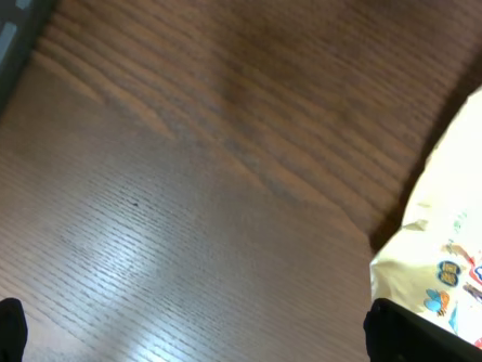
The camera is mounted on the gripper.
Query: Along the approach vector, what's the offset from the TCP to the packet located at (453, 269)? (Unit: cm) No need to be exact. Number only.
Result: 11
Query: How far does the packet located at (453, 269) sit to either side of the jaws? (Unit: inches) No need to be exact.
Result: right 6
